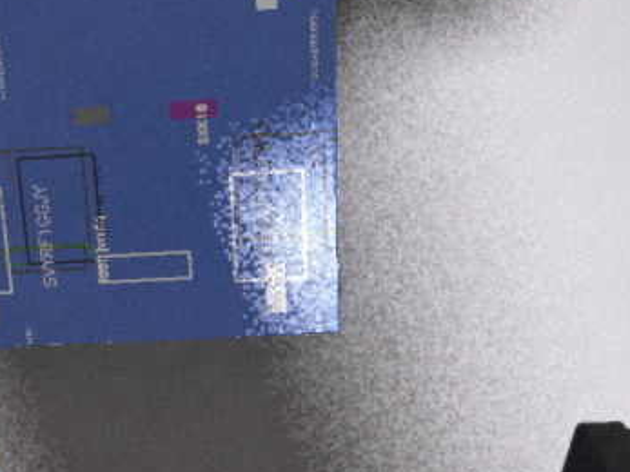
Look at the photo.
camera depth of the box at (118, 55) (mm):
186
camera depth of the spot at (129, 378) (mm):
233
depth to the spot at (552, 26) (mm):
223
